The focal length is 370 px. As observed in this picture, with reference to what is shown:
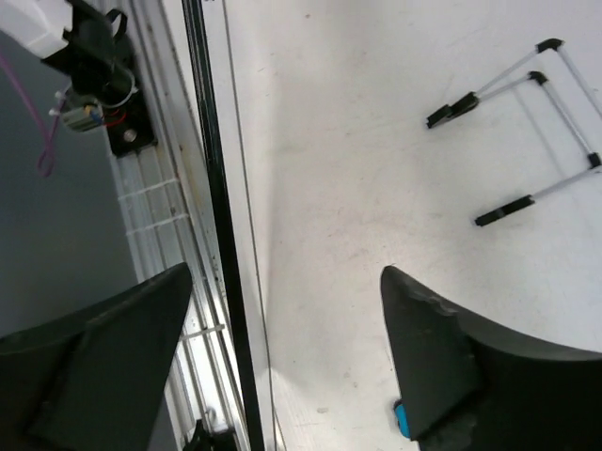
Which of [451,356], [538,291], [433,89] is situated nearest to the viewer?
[451,356]

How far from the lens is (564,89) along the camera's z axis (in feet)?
1.609

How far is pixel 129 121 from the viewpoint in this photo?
54.6 cm

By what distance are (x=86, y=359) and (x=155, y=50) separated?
2.024 ft

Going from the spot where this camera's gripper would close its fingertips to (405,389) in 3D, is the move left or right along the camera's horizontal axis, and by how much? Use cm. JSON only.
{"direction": "right", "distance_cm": 4.0}

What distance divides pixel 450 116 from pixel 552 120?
137 mm

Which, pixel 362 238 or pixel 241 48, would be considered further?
pixel 241 48

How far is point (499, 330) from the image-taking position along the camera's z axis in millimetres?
84

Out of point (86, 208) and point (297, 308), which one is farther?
point (86, 208)

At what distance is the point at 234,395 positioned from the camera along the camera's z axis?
0.474 meters

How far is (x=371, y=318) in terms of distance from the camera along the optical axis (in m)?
0.471

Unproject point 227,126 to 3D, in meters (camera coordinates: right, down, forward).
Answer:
(-0.108, -0.153, 0.537)

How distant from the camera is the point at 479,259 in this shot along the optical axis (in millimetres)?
467

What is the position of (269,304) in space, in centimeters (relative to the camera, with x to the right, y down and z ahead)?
(-4.2, 9.8, 48.8)

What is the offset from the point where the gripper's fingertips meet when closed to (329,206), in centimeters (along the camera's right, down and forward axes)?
(4.5, -5.0, 35.1)

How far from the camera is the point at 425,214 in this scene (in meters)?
0.485

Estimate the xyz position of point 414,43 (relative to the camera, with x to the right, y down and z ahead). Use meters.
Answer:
(0.163, -0.271, 0.527)

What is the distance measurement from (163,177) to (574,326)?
0.577 m

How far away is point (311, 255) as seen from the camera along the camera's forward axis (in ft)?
1.617

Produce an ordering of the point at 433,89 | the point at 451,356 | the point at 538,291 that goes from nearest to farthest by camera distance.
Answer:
the point at 451,356 → the point at 538,291 → the point at 433,89

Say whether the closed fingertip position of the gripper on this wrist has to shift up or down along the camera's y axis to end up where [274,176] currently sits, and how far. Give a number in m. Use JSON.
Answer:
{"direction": "up", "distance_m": 0.094}

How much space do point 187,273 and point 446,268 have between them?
0.398 meters

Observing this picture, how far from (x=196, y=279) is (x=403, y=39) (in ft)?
1.486

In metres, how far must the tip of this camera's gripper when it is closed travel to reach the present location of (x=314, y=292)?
0.341

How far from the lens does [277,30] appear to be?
555mm

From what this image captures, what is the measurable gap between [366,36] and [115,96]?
37.2cm
